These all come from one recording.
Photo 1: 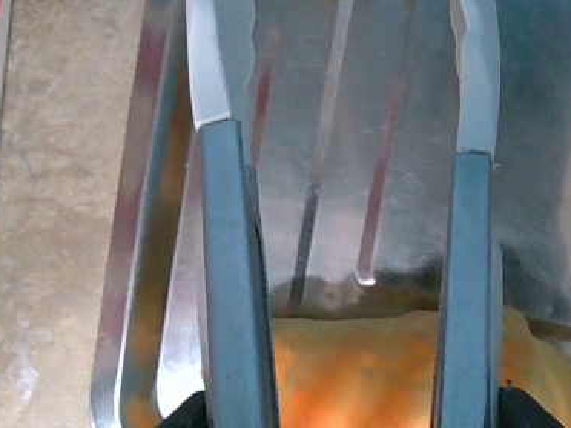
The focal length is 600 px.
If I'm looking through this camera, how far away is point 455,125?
194 millimeters
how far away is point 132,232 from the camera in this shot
219 millimeters
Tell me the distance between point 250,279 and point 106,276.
146 millimeters
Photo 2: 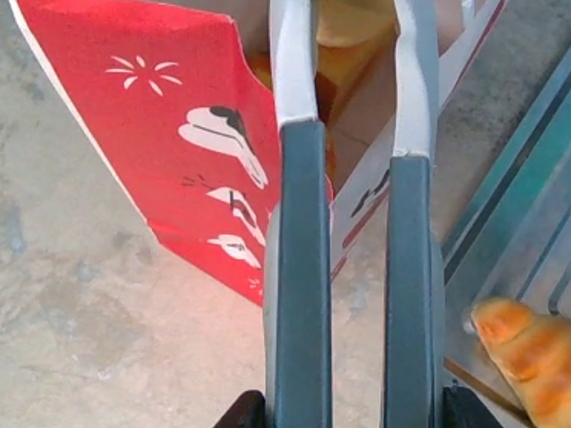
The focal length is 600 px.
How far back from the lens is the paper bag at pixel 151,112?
180 millimeters
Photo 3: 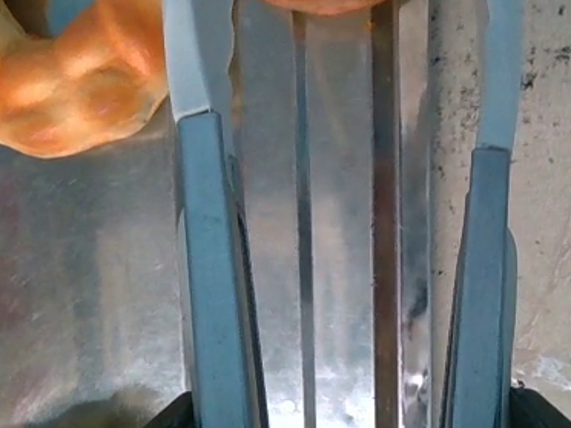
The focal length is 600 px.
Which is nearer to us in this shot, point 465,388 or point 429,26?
Point 465,388
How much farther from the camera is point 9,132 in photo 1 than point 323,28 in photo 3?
40 millimeters
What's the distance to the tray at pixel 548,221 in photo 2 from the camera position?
414 millimeters
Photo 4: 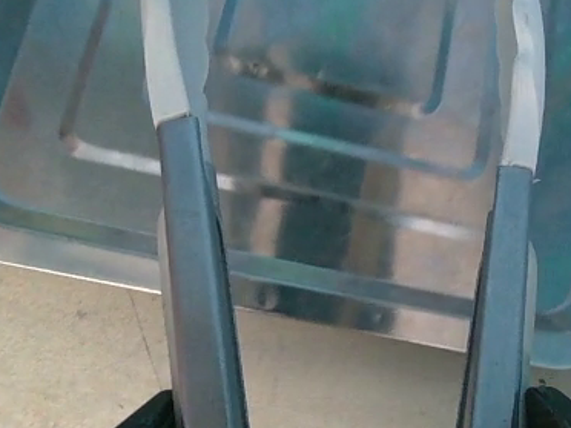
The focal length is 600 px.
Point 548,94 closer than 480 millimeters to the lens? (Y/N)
Y
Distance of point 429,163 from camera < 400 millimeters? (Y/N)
Y
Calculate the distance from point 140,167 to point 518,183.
152 millimeters
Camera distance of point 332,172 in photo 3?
203 millimeters
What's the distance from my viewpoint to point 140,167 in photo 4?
219 millimeters
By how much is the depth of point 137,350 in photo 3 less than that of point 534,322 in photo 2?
135 millimeters
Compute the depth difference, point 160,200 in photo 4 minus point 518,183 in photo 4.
119 millimeters
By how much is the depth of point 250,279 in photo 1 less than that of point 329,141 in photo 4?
137 millimeters
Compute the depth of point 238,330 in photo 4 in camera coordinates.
209 millimeters
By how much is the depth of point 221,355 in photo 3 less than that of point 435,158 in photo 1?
111 millimeters
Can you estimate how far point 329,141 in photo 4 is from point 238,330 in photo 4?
76 millimeters
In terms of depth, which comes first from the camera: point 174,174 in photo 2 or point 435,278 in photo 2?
Point 435,278 in photo 2
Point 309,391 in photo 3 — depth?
214 millimeters
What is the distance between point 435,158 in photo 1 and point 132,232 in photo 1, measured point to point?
108 millimeters
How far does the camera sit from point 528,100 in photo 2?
439 millimeters
